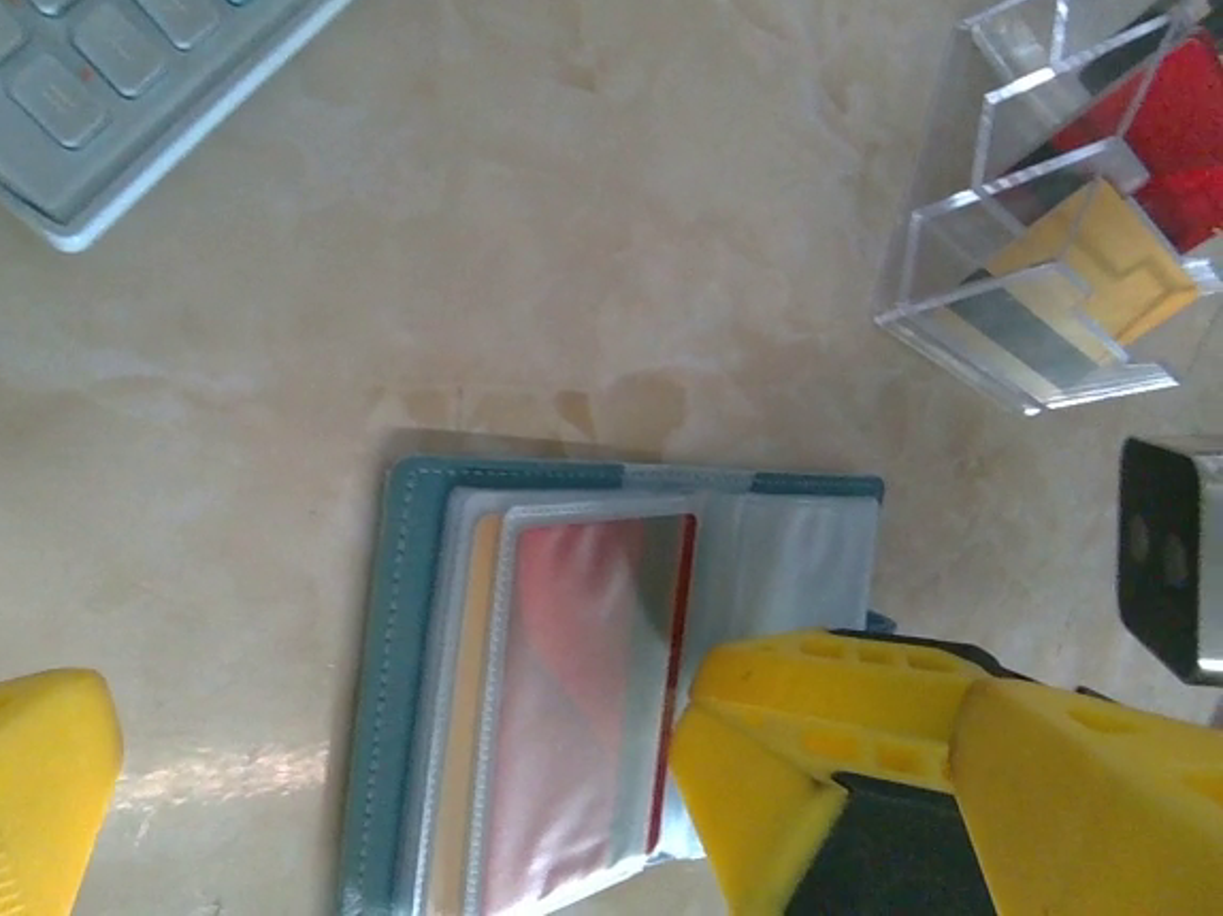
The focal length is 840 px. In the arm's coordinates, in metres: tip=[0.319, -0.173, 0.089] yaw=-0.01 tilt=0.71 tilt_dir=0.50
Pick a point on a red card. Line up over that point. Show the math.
Red card: at (584, 682)
Spot straight below the gripper: (290, 554)
Gap right in the picture ~ 0.059 m
Gap up in the picture ~ -0.035 m
Picture right, in the arm's axes = (cos(yaw), sin(yaw)) = (cos(-0.01), sin(-0.01)) = (1.000, -0.010)
Picture up, in the arm's axes = (-sin(yaw), cos(yaw)) = (0.010, 1.000)
Move = gap right * picture right + gap up * picture up = 0.059 * (1.000, -0.010) + (-0.035) * (0.010, 1.000) = (0.059, -0.036) m
New position = tip + move = (0.319, -0.173) + (0.059, -0.036) = (0.378, -0.209) m
Distance to move = sqrt(0.059**2 + (-0.036)**2) = 0.069 m
Lined up before the move (within 0.02 m)? 0.069 >= 0.02, so no
